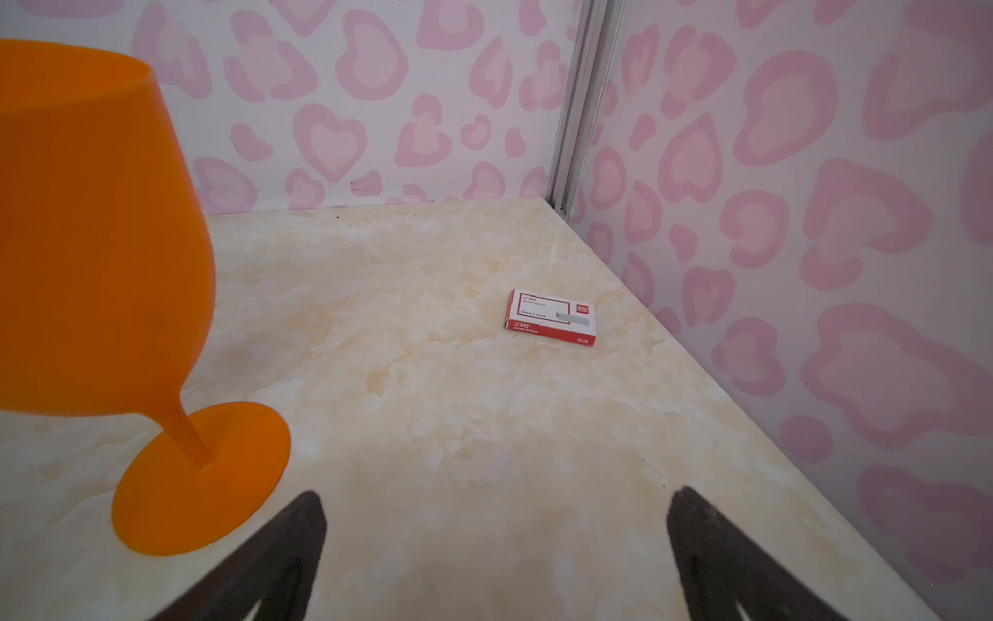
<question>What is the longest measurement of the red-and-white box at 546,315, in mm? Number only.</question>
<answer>71</answer>
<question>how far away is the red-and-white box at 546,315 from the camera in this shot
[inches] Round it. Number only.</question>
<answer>11</answer>
